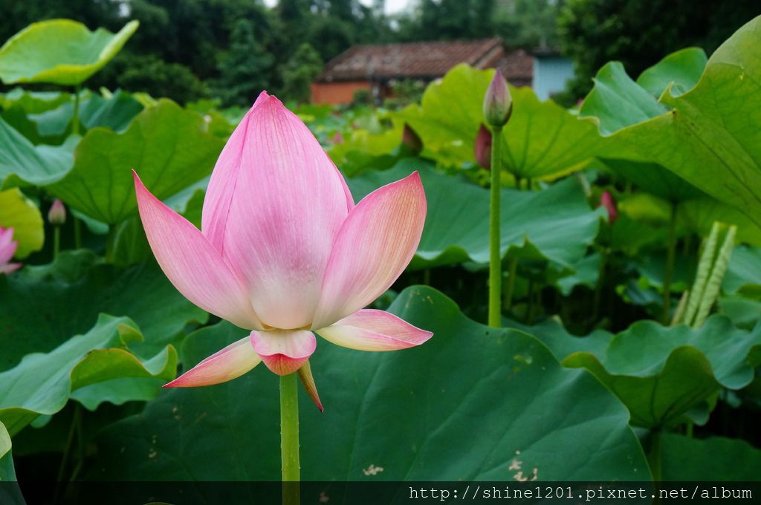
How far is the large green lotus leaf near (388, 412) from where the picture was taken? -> 74.0 centimetres
